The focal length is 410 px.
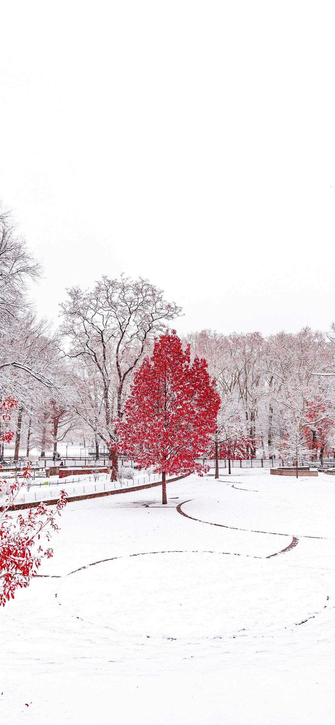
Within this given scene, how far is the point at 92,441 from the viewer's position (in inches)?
2172

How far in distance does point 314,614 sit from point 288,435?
118 ft

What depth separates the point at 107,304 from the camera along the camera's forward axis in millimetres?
28922

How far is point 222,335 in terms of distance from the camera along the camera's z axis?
50969mm

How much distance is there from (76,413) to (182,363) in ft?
42.0

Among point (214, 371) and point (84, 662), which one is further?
point (214, 371)

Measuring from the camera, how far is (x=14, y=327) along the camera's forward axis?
1870cm

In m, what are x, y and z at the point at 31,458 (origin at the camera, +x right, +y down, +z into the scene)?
(-12.08, 8.56, 36.62)

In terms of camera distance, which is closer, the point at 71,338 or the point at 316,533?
the point at 316,533

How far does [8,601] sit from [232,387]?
4448cm

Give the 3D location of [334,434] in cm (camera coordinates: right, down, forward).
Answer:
(1485, 641, 3659)

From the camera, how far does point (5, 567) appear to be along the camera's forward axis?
17.1 ft

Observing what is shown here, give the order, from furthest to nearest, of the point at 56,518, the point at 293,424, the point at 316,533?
the point at 293,424 → the point at 56,518 → the point at 316,533

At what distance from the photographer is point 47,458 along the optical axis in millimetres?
45469

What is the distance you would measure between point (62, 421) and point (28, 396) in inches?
1352

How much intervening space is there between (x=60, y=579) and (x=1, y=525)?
12.3 feet

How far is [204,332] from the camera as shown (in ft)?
166

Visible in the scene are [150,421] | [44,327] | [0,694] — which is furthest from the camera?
[44,327]

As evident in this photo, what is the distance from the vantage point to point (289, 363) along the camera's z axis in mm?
44594

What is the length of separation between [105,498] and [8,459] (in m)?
28.9

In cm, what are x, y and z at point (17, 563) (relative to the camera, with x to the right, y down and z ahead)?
(-189, 253, 517)

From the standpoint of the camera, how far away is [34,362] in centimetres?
1697

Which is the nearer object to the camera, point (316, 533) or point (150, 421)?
point (316, 533)
